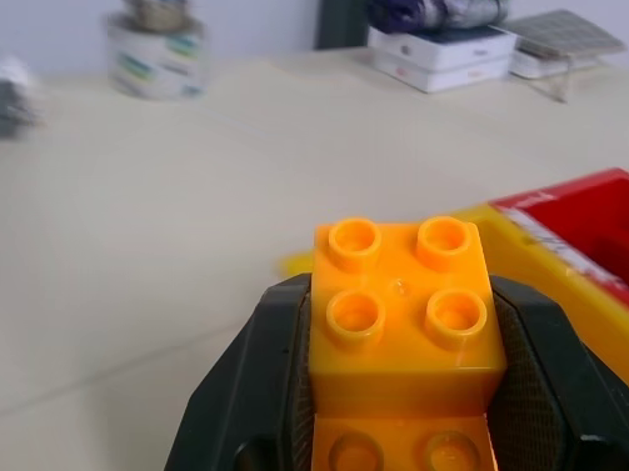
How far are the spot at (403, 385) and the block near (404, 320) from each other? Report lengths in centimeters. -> 1.1 cm
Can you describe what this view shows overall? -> A dark gripper is holding orange toy bricks with round studs above a pale tabletop. Red and yellow containers are to the right, and some blurry items, including white boxes and a white tub, sit toward the back.
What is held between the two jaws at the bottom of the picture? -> It is an orange toy building brick with round studs on top.
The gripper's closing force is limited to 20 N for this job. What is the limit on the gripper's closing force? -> The closing force is limited to 20 N.
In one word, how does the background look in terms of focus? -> Blurry
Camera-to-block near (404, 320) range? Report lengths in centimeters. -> 8.1 cm
